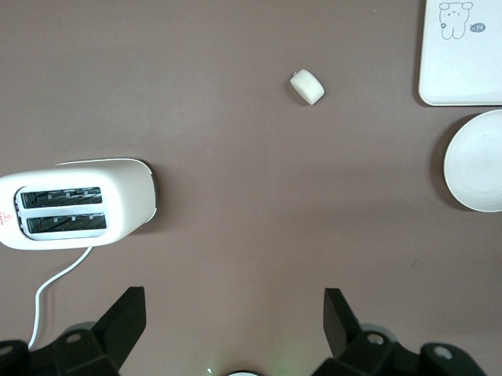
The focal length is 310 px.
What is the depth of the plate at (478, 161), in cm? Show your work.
Physical span ~ 18.0 cm
Edge pixels: (472, 118), (472, 209)
Span in pixels = 209 - 118 = 91 px
Depth = focal length * physical span / span in pixels = 310 * 18.0 / 91 = 61.3 cm
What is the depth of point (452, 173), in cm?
60.4
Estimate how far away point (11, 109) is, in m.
0.598
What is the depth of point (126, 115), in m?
0.597
